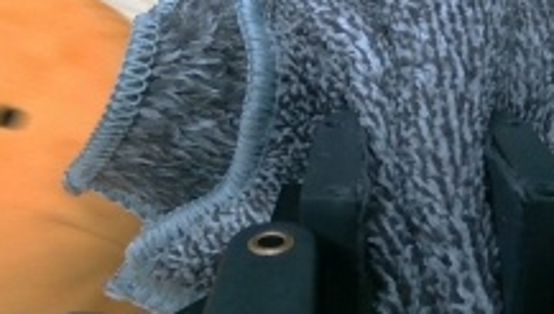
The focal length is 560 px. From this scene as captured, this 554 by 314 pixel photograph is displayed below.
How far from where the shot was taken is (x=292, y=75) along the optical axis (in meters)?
0.091

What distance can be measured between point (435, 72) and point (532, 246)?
0.029 m

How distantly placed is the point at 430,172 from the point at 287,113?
2.6cm

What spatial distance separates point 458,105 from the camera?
0.261ft

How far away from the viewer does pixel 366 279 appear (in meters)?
0.077

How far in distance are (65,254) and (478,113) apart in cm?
12.3

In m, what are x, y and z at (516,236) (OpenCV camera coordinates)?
(0.032, 0.011, 0.070)

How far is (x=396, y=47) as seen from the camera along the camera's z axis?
8.5cm

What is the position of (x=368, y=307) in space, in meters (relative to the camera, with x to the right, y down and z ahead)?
(0.013, 0.021, 0.077)

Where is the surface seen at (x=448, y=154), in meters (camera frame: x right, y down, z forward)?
(0.025, 0.000, 0.078)

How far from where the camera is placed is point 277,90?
0.091m

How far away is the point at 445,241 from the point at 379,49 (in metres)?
0.031

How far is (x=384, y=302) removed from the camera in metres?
0.077

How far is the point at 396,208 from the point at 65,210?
111 mm

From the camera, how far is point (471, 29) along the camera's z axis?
0.083 metres

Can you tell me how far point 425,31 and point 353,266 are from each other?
0.038m

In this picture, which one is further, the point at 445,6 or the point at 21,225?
the point at 21,225

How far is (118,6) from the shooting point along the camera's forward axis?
312 mm

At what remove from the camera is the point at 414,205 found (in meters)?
0.078

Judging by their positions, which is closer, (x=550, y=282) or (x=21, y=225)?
(x=550, y=282)
